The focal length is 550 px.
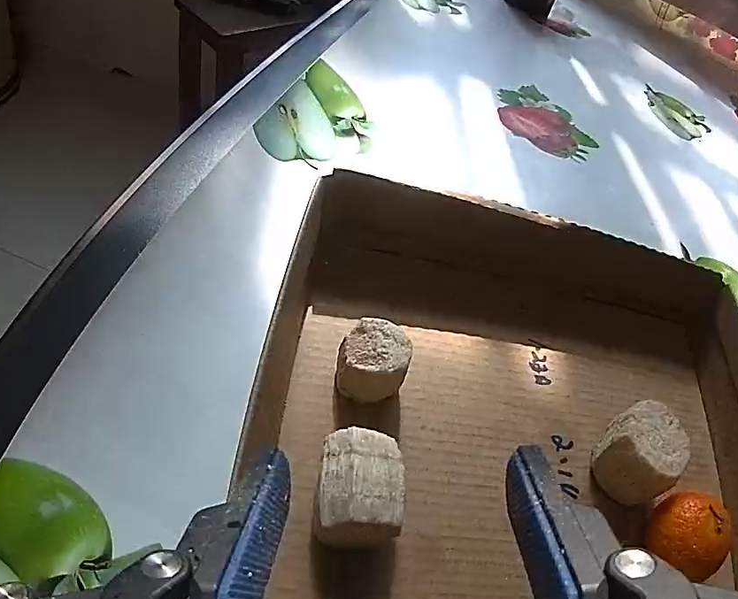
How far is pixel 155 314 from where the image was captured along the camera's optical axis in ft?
0.577

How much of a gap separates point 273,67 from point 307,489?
24.2 cm

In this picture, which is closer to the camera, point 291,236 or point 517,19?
point 291,236

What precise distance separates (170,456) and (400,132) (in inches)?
8.57

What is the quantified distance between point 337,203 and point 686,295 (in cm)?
17.0

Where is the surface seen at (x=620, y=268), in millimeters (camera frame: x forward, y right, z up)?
(226, 113, 15)

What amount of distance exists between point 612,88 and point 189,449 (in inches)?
17.40

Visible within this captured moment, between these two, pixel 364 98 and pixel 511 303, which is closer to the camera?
pixel 511 303

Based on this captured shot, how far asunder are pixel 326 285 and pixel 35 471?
130 millimetres

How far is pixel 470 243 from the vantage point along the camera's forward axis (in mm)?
224

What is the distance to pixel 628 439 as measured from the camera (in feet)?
0.544

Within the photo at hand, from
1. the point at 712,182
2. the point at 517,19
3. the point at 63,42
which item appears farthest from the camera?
the point at 63,42

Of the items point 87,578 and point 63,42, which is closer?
point 87,578

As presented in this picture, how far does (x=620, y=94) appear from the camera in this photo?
0.417 m

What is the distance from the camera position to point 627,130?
374 millimetres

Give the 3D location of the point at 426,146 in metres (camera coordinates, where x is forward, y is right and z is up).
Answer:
(0.298, 0.032, 0.087)

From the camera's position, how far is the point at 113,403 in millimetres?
157

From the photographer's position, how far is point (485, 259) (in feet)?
0.749

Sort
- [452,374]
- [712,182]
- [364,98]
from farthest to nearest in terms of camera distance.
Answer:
[712,182], [364,98], [452,374]

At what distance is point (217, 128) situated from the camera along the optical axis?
0.247 m

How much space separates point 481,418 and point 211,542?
0.129 meters

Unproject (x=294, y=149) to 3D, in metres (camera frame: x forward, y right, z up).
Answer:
(0.250, -0.036, 0.071)

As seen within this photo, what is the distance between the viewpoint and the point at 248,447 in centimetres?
14.0
